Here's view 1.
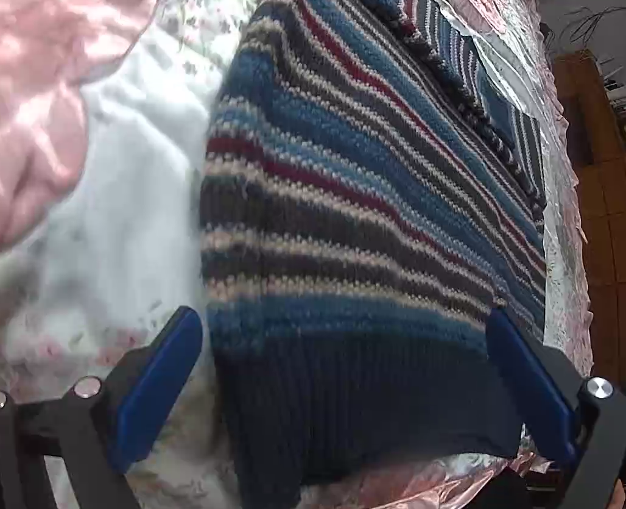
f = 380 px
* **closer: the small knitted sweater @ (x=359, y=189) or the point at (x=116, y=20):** The point at (x=116, y=20).
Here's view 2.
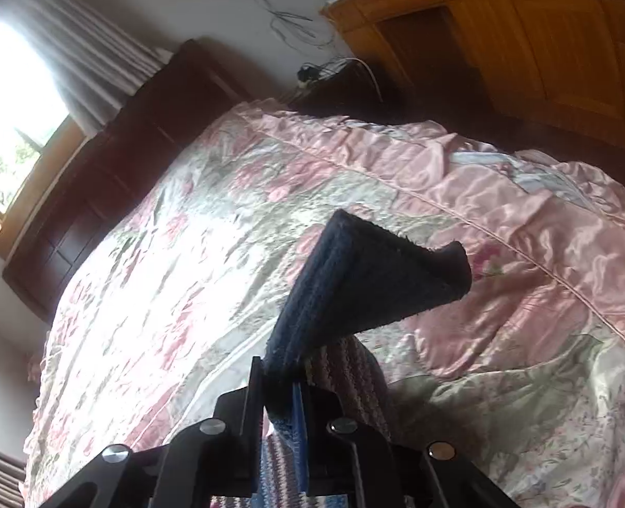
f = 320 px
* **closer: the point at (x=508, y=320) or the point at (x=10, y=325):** The point at (x=508, y=320).
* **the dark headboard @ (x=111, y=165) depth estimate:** 136 cm.
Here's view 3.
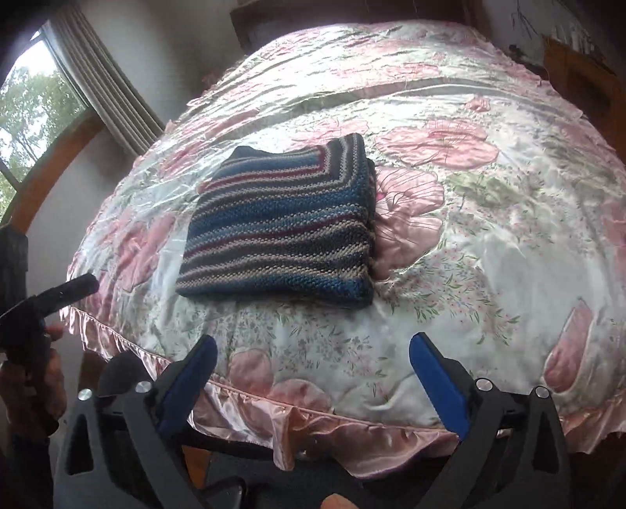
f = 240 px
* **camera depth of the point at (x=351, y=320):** 23 cm.
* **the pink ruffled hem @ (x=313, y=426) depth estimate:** 20 cm.
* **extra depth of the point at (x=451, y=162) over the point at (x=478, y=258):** 8 cm.
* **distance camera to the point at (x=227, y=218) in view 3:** 29 cm.
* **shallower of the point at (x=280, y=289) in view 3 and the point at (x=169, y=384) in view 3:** The point at (x=169, y=384) in view 3.
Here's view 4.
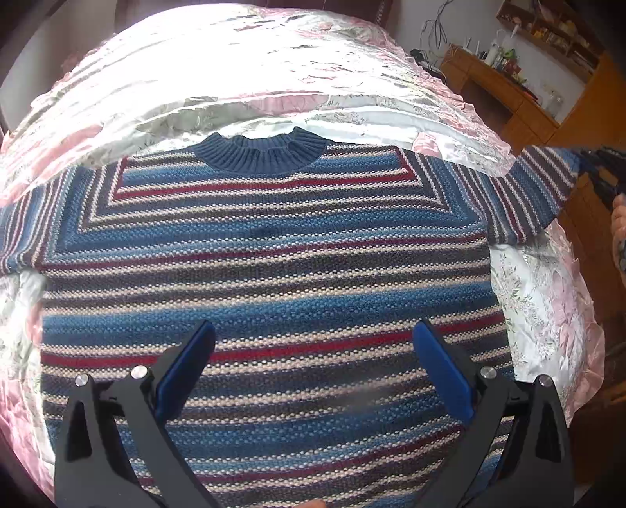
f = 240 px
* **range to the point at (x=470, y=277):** 23 cm.
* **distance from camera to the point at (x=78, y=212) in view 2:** 136 cm.
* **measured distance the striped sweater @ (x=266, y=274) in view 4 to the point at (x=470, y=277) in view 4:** 22 cm.
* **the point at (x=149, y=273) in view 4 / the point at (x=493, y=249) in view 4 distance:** 42 cm.
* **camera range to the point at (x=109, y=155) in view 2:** 135 cm.
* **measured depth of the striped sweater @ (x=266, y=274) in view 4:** 21 cm.
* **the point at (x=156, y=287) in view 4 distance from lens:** 18 cm.
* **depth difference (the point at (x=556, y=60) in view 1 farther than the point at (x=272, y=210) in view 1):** 172 cm.
